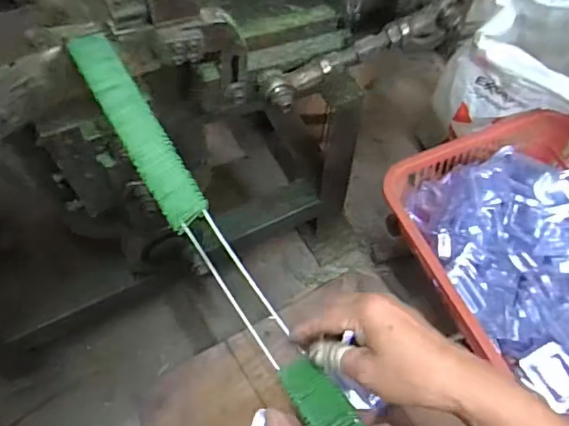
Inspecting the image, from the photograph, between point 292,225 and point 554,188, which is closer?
point 554,188

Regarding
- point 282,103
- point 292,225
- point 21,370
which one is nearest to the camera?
point 282,103

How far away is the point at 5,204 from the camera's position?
1.11 metres

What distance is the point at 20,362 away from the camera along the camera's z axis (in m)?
1.03

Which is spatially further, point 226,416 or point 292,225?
point 292,225

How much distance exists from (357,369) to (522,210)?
666 mm

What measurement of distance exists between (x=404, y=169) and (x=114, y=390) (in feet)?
2.36

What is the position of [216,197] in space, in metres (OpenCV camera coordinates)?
(-0.150, -0.033, 1.197)

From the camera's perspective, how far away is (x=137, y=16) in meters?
0.52

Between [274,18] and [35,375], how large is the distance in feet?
2.71

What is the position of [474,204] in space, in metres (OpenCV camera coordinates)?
(0.316, -0.014, 0.858)

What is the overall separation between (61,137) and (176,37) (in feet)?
0.59

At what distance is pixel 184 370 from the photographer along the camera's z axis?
1.948ft

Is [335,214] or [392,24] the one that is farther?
[335,214]

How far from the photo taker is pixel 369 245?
121.5 centimetres

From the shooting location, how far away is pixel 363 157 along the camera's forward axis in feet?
4.72

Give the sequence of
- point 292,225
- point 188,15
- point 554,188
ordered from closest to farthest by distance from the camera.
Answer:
point 188,15, point 554,188, point 292,225

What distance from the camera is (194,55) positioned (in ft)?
1.84

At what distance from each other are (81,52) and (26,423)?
2.754 feet

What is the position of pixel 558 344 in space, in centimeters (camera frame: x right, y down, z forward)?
(44.1, 21.1, 81.1)

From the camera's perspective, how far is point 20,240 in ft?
3.78

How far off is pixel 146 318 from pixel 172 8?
2.298 feet

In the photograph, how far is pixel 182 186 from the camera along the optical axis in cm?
47.2
